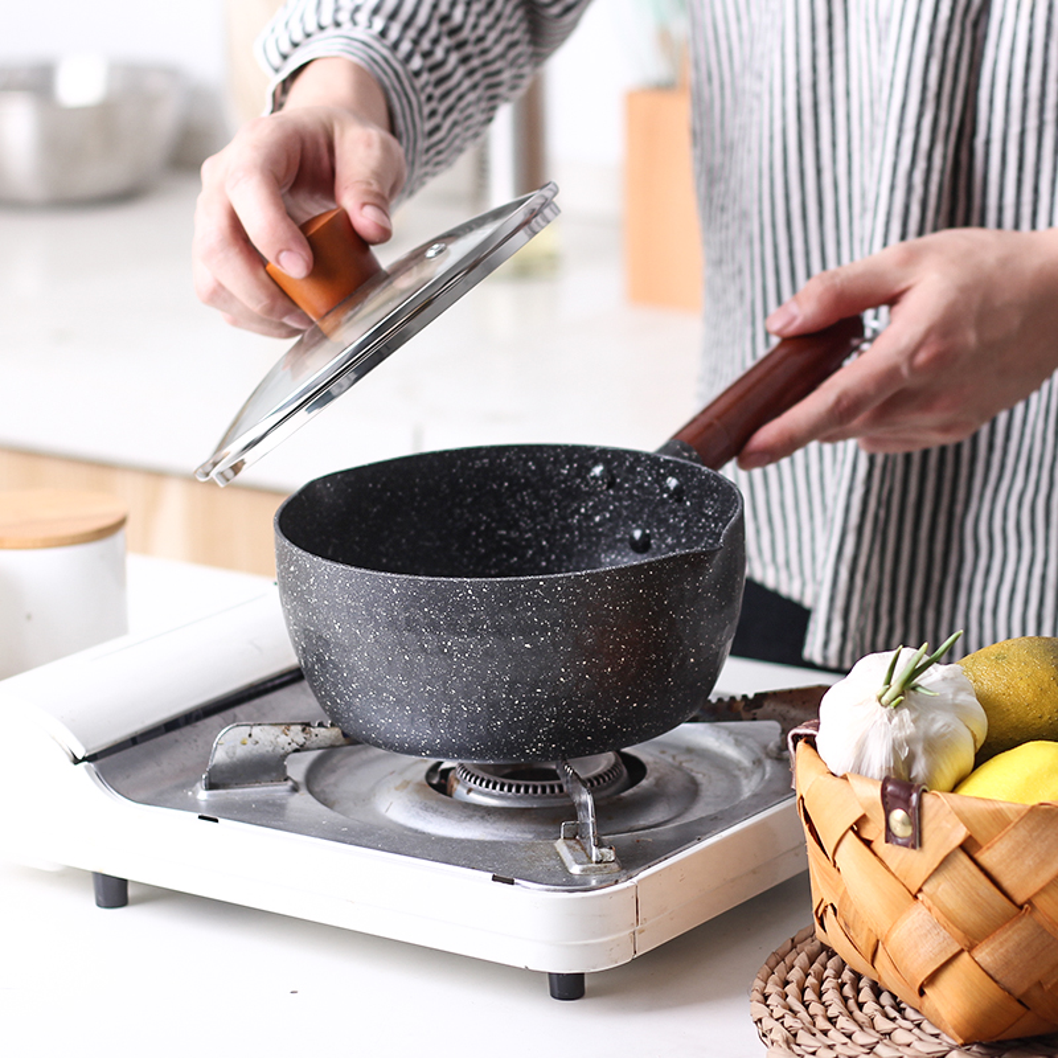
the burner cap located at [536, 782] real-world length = 7 centimetres
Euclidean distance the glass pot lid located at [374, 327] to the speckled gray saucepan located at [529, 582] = 13 centimetres
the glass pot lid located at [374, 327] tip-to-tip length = 18 centimetres
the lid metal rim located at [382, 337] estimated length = 18 centimetres
